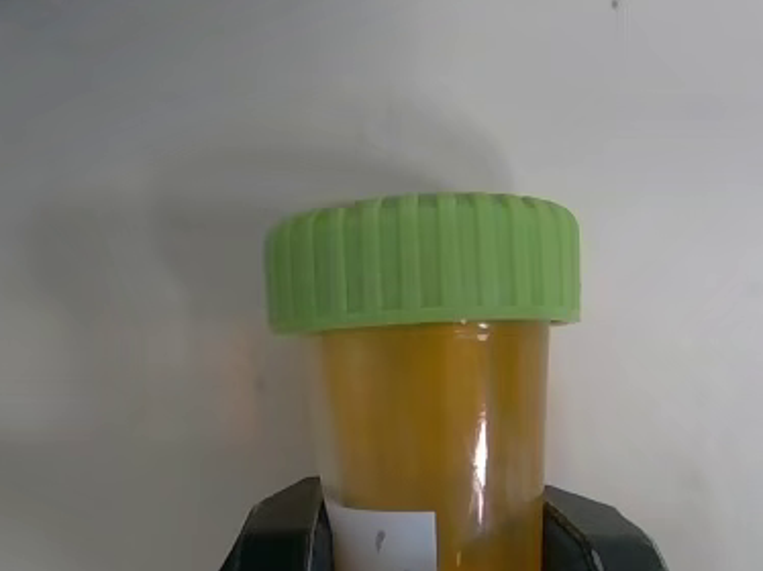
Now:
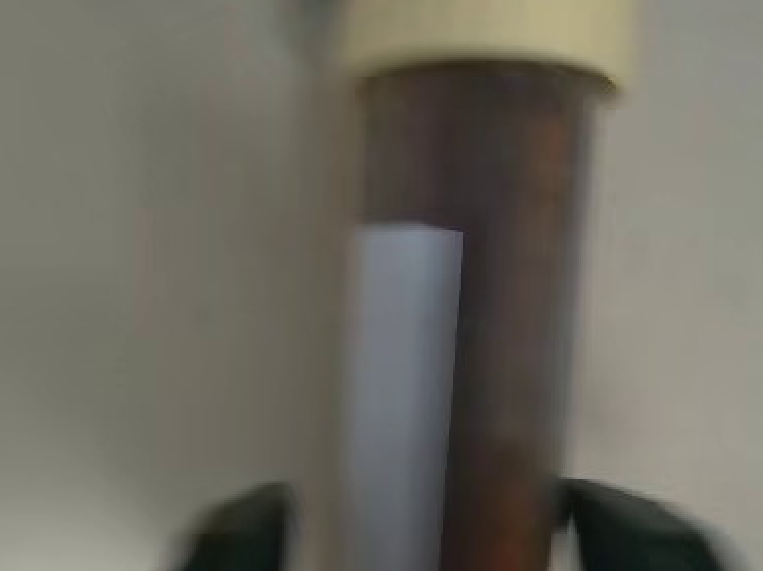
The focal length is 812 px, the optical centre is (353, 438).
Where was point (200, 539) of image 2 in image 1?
on the gripper
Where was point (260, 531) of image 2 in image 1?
on the gripper
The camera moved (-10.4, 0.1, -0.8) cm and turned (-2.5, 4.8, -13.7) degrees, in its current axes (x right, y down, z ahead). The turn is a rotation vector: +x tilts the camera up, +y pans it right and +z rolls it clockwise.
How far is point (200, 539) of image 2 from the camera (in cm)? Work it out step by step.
Match in image 1: it moves with the camera, so can't triangulate
Depth: about 8.6 cm
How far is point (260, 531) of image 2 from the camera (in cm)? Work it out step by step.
Match in image 1: it moves with the camera, so can't triangulate
Depth: about 8.7 cm
